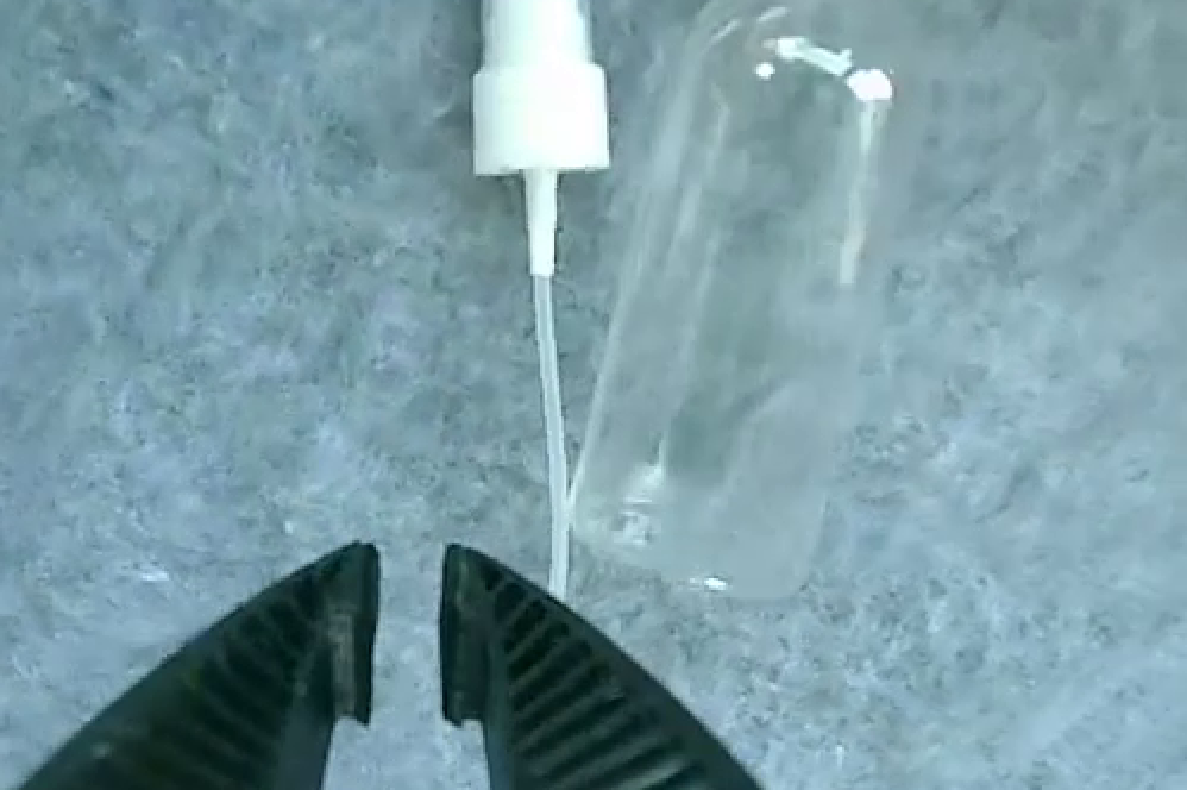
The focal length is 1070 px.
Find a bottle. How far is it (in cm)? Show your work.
Location: (769, 170)
Endpoints: (637, 206), (883, 251)
Span in the image = sqrt((883 - 637)^2 + (251 - 206)^2) = 250 px
Physical span ≈ 4.8 cm
Depth = focal length * physical span / span in the image = 1070 * 4.8 / 250 = 20.5 cm
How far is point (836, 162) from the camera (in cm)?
20.0
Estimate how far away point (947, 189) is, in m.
0.203
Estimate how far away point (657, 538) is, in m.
0.209
